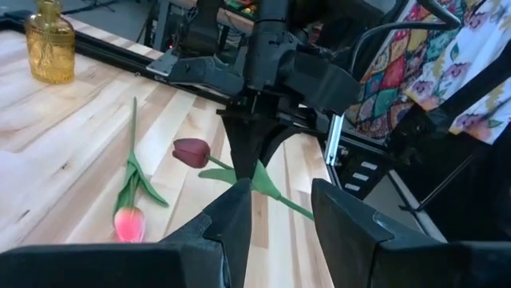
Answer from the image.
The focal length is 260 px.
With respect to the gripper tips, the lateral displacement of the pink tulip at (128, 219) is 0.145m left.
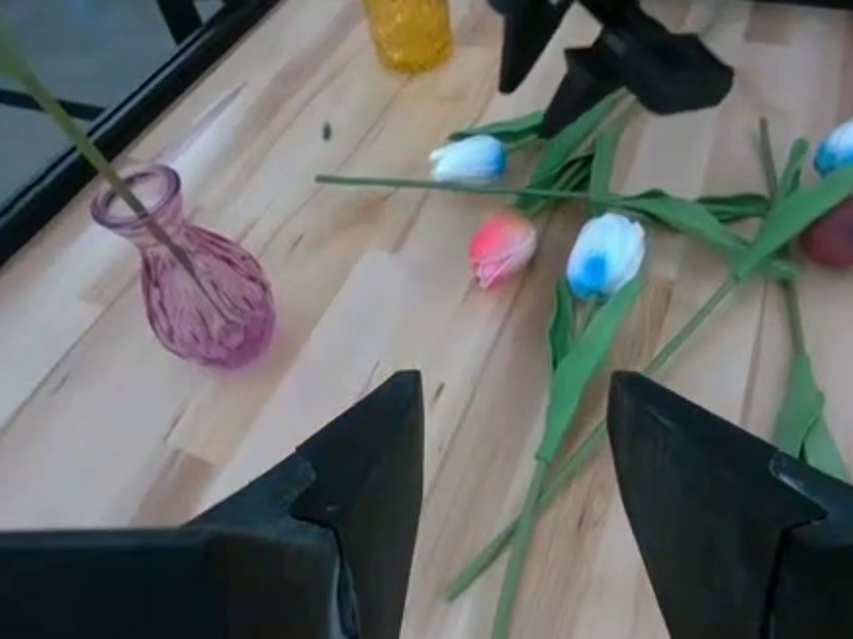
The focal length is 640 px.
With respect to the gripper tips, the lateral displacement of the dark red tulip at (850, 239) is 0.182m right.
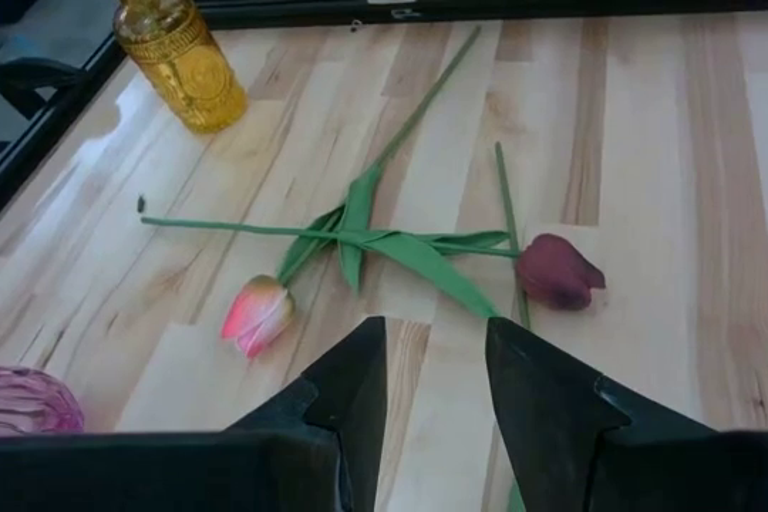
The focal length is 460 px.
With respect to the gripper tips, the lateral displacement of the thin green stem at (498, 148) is 0.063m right.
